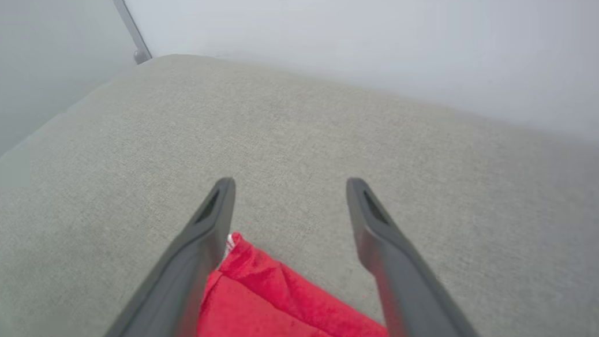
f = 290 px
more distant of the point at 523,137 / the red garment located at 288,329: the point at 523,137
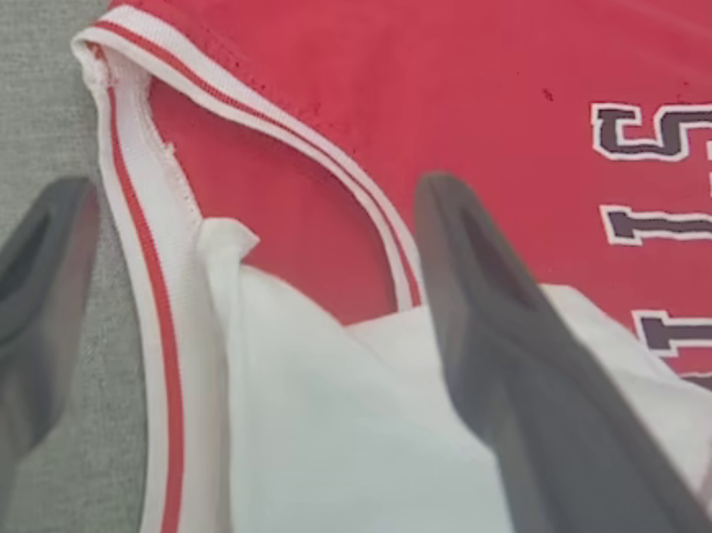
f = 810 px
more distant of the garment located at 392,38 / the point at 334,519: the garment located at 392,38
